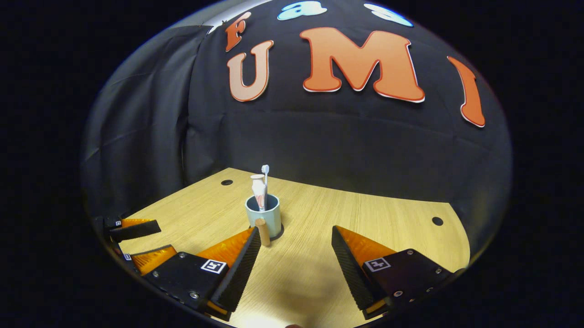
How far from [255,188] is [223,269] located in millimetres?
212

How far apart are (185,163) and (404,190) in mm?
1064

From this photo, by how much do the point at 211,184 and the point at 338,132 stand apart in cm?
58.0

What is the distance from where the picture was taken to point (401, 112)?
290mm

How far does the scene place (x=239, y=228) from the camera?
0.348 m

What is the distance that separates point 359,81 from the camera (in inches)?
11.87

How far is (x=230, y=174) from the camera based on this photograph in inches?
27.58

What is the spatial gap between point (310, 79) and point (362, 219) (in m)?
0.500

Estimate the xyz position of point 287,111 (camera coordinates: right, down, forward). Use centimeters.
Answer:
(-2.0, -20.9, 44.6)

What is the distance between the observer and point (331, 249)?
0.284m

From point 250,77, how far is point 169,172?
617 millimetres

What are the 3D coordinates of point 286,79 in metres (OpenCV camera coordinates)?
(-0.023, -0.322, 0.388)

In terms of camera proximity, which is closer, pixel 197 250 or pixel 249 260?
pixel 249 260

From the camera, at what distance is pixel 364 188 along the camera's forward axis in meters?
0.464

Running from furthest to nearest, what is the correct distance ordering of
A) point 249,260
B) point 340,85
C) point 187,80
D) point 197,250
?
point 187,80, point 340,85, point 197,250, point 249,260

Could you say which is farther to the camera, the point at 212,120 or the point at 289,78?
the point at 212,120

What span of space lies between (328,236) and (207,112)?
2.626ft

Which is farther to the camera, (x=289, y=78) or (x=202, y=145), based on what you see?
(x=202, y=145)

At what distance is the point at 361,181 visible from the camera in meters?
0.454

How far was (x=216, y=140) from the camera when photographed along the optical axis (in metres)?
0.677

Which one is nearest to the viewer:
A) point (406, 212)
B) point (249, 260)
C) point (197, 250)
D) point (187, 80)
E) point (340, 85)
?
point (249, 260)

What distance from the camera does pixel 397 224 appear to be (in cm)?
33.4

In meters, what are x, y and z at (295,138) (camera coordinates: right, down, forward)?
(0.007, -0.114, 0.483)
